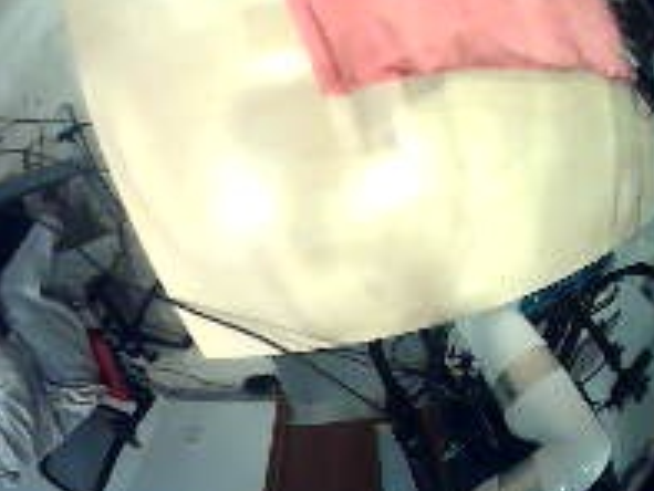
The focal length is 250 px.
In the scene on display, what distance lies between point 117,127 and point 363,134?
23.8 centimetres

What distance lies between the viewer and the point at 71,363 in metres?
0.503

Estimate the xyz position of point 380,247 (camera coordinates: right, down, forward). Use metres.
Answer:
(0.054, 0.002, 0.256)

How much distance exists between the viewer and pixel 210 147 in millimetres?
196

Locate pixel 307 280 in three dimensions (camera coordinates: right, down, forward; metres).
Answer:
(-0.020, 0.038, 0.265)

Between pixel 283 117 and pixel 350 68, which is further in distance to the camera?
pixel 283 117

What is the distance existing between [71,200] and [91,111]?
4.162 ft

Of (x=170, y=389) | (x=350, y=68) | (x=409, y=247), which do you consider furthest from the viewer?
(x=170, y=389)

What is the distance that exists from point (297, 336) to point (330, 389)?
0.432m

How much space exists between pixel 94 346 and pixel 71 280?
276 mm

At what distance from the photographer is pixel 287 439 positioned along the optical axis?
51.05 inches

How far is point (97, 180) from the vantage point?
0.821 meters

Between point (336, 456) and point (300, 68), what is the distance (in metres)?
1.709

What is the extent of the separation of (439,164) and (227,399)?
1.901m

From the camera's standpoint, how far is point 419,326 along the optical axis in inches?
12.25

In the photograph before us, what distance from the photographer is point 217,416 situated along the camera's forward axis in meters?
1.369

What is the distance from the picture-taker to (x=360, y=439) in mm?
1296

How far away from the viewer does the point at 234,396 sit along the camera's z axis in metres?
1.487

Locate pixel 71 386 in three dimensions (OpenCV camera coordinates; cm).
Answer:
(-84.1, 51.7, 48.3)

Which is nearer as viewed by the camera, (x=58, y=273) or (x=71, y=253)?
(x=58, y=273)

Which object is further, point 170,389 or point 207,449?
point 170,389

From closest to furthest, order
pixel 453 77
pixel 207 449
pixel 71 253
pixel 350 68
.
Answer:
pixel 350 68
pixel 453 77
pixel 71 253
pixel 207 449

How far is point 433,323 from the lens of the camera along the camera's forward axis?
31.1 cm
